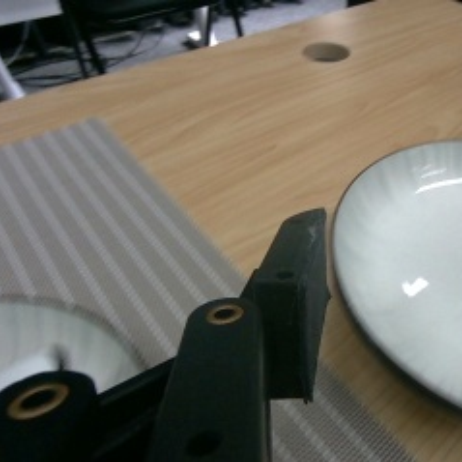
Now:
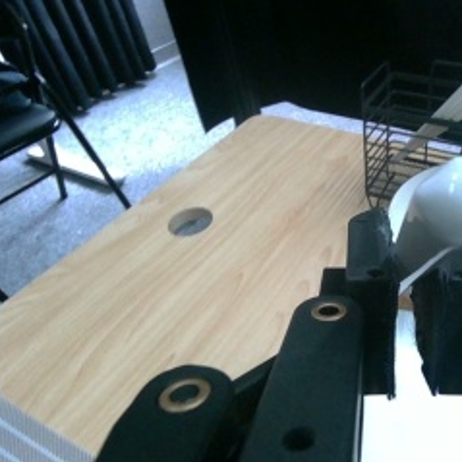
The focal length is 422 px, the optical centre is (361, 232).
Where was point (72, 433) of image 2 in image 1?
[159, 175]
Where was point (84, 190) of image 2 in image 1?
hidden
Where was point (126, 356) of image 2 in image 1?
[229, 134]
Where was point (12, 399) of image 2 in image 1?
[117, 134]
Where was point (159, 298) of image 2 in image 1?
[276, 100]
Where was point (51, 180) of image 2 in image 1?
hidden
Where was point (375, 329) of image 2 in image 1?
on the gripper
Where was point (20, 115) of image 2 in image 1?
out of view
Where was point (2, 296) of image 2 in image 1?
hidden
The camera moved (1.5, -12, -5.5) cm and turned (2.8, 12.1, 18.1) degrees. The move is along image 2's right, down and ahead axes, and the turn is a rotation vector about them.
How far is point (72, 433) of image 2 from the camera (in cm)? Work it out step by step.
Same point in image 1: (159, 175)
Lens distortion: small
With the camera's turn undone = (159, 175) rotated by (-2.8, -12.1, -18.1) degrees = (31, 279)
Shift in y = 279 − 433 = -154 px
Pixels from centre = 279 − 232 = 47 px
Depth = (focal length × move down − pixels from centre × move ahead) ÷ shift = (422 × (-12) − 47 × (-5.5)) ÷ (-154) = (-5064 − (-258.5)) ÷ (-154) = -4805.5 ÷ (-154) = 31.2 cm
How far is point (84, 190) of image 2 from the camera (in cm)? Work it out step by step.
Same point in image 1: hidden, so can't triangulate
Depth ≈ 156.7 cm
